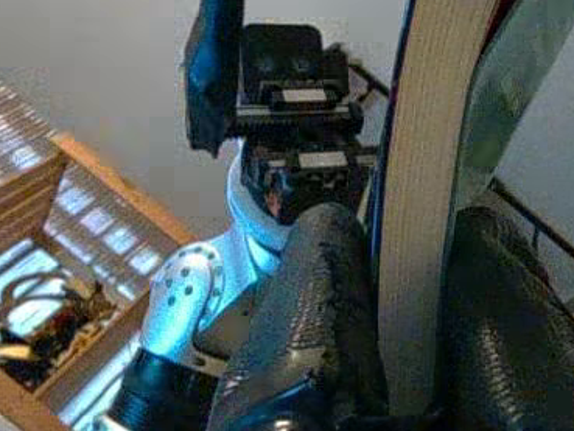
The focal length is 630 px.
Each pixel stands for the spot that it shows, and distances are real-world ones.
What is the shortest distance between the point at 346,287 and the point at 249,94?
224 mm

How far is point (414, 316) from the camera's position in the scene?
6.8 centimetres

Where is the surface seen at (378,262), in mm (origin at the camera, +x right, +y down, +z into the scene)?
(10, 5, 67)

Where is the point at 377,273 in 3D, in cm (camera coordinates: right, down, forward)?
(1.0, 0.6, 6.7)

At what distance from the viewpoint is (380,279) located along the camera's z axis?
0.220 ft

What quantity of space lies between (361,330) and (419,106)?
2.3cm

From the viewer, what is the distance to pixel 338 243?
0.073m

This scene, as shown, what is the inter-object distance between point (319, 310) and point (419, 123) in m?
0.021

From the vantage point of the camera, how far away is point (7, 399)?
44.56 inches

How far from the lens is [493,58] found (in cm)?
7.1

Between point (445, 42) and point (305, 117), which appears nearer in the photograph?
point (445, 42)

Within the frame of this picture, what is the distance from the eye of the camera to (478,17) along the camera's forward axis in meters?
0.060

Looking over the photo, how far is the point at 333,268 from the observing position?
0.069 m

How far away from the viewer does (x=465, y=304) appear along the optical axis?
0.065m

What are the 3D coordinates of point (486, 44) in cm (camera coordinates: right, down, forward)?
(2.1, -1.8, 6.3)

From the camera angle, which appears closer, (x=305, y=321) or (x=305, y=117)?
(x=305, y=321)

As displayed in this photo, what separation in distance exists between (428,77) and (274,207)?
0.214m

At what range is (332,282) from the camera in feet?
0.220
